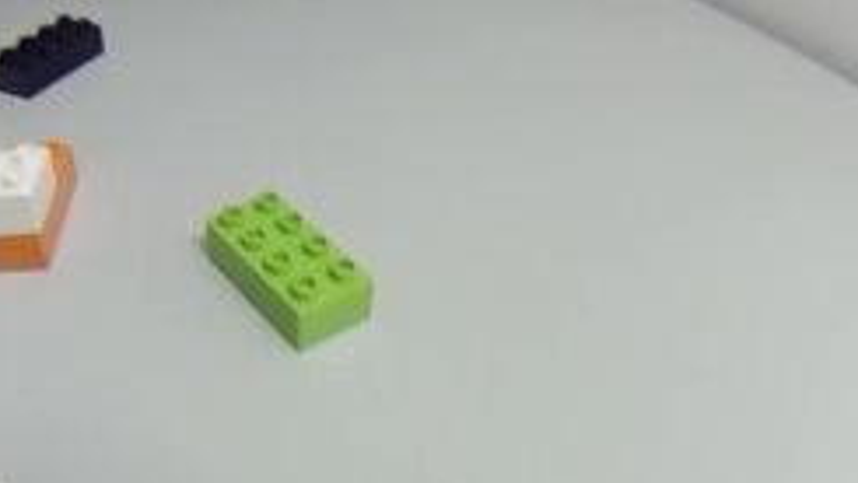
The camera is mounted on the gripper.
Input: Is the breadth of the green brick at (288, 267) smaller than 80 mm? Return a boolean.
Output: True
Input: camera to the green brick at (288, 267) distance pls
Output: Approximately 27.1 cm.
